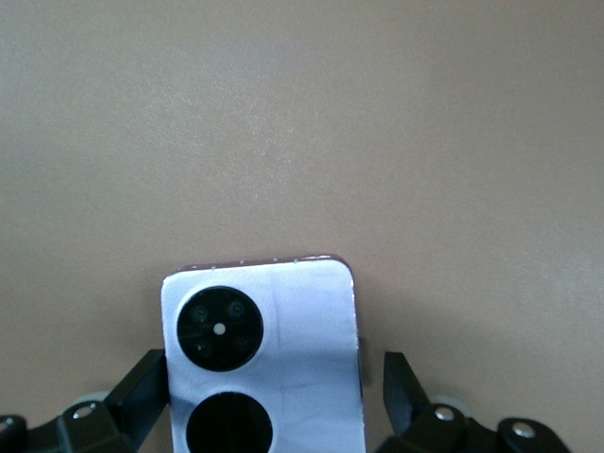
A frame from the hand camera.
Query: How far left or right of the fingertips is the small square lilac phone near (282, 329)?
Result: right 0.1 inches
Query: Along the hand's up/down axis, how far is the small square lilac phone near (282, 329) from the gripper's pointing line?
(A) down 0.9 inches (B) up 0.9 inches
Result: (B) up 0.9 inches
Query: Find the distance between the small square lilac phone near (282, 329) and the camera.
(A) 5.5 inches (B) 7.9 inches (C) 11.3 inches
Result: (A) 5.5 inches
